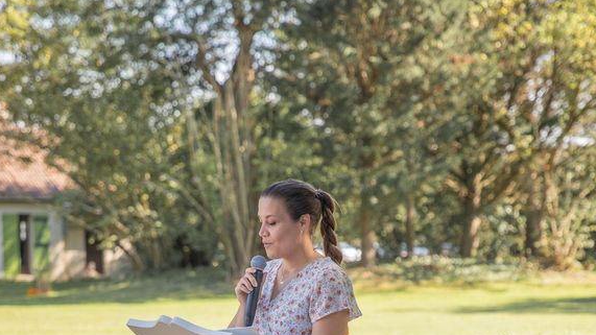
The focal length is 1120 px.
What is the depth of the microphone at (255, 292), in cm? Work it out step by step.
Edge pixels: (259, 254), (251, 326)
Real span across the line of sight ≈ 28.0 cm
Span in pixels = √((259 - 251)² + (326 - 254)²) = 72 px
Distance from the camera = focal length · real span / span in pixels = 1120 · 28.0 / 72 = 435.6 cm
